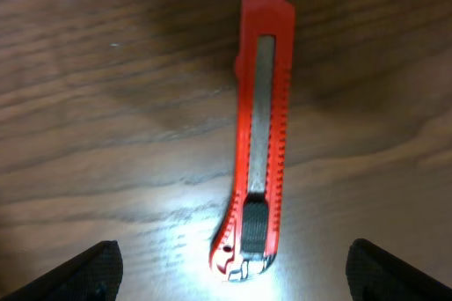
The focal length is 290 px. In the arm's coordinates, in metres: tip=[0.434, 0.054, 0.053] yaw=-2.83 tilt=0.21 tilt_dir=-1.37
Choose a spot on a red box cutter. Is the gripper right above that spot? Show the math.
Red box cutter: at (246, 238)
Spot straight below the gripper: (230, 199)
Error right in the picture: about 0.009 m
Error up in the picture: about -0.022 m
Picture right, in the arm's axes = (cos(yaw), sin(yaw)) = (cos(-2.83), sin(-2.83)) = (-0.952, -0.307)
Picture up, in the arm's axes = (-sin(yaw), cos(yaw)) = (0.307, -0.952)
Move = error right * picture right + error up * picture up = 0.009 * (-0.952, -0.307) + (-0.022) * (0.307, -0.952) = (-0.015, 0.018) m
New position = tip + move = (0.434, 0.054) + (-0.015, 0.018) = (0.419, 0.072) m
Distance to move = sqrt((-0.015)^2 + 0.018^2) = 0.023 m
Lined up (within 0.02 m)? 0.023 >= 0.02, so no
